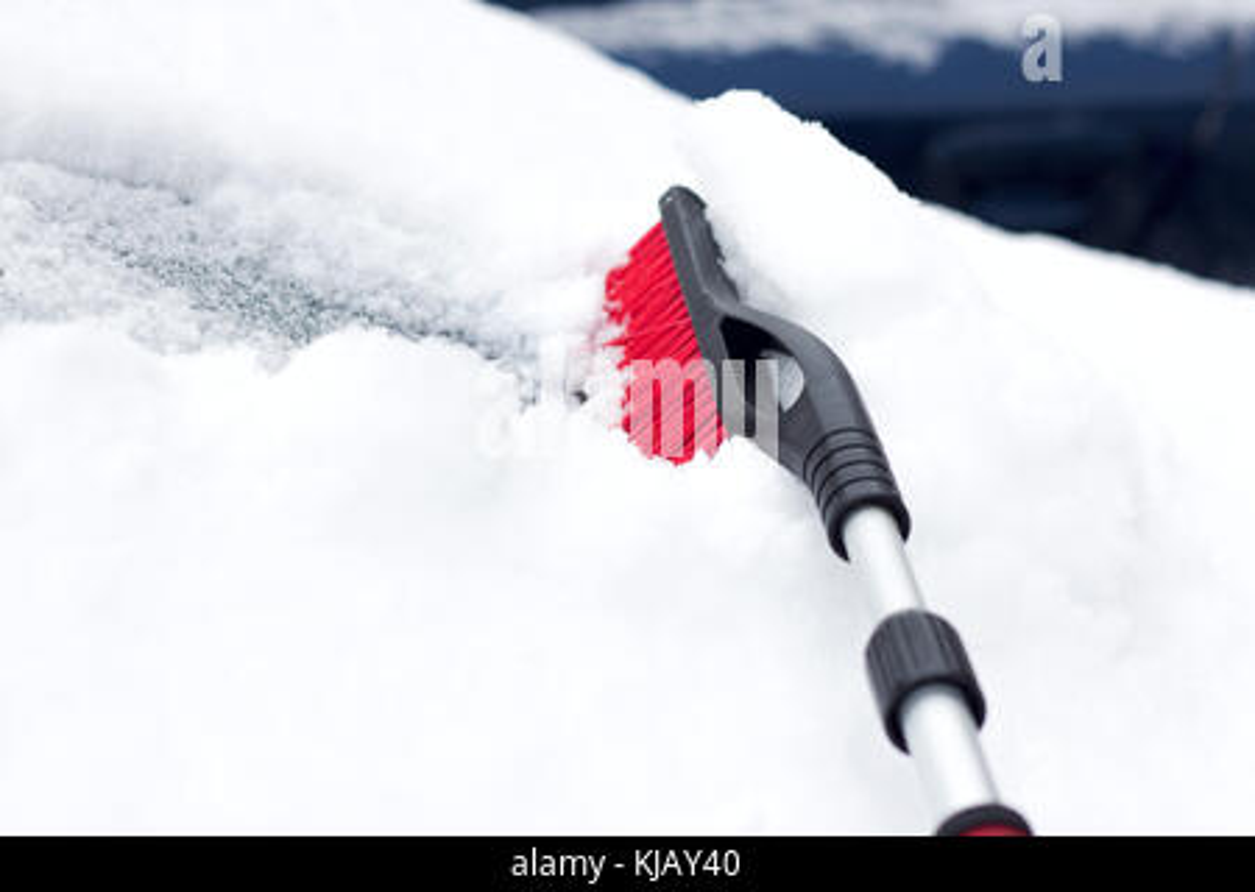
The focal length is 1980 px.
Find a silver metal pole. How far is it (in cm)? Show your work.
Position in the image: (930, 703)
Opposite edges: (863, 508), (966, 806)
Size in the image = √((966 - 863)² + (806 - 508)²) = 315 px
Actual size ≈ 11.0 cm
Depth = focal length × actual size / size in the image = 1980 × 11.0 / 315 = 69.1 cm
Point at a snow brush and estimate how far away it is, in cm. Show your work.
Position in the image: (824, 450)
Opposite edges: (651, 232), (1024, 834)
Size in the image = √((1024 - 651)² + (834 - 232)²) = 708 px
Actual size ≈ 29.2 cm
Depth = focal length × actual size / size in the image = 1980 × 29.2 / 708 = 81.7 cm
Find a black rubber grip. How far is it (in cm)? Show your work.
Position in the image: (918, 667)
Opposite edges: (885, 620), (977, 726)
Size in the image = √((977 - 885)² + (726 - 620)²) = 140 px
Actual size ≈ 5.0 cm
Depth = focal length × actual size / size in the image = 1980 × 5.0 / 140 = 70.7 cm
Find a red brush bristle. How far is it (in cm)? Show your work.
Position in the image: (662, 358)
Opposite edges: (637, 243), (684, 461)
Size in the image = √((684 - 637)² + (461 - 243)²) = 223 px
Actual size ≈ 10.0 cm
Depth = focal length × actual size / size in the image = 1980 × 10.0 / 223 = 88.8 cm
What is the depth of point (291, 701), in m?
0.71
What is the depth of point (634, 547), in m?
0.76
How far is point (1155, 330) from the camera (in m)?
1.03
